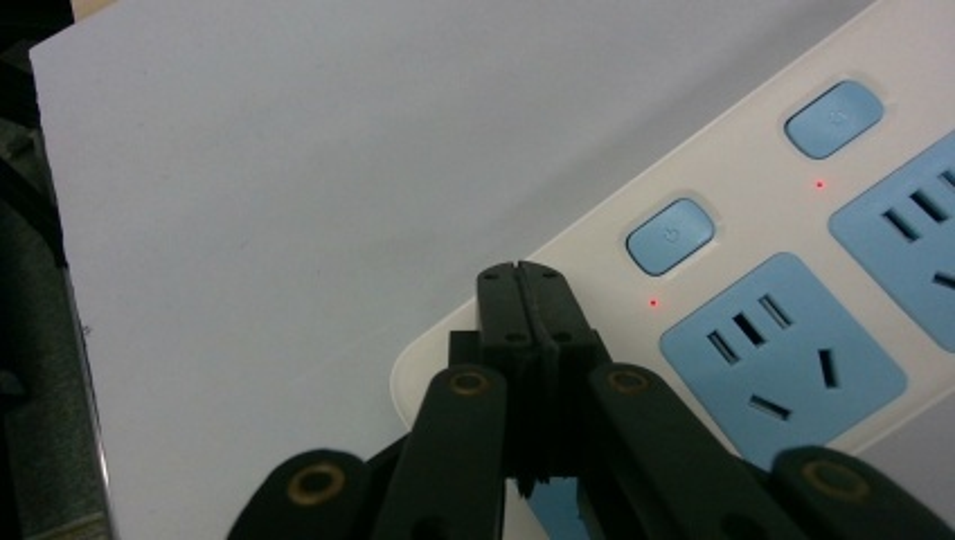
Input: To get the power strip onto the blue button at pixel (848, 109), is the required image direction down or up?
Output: Up
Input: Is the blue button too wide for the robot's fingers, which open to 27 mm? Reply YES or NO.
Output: NO
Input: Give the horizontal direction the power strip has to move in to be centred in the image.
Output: Left
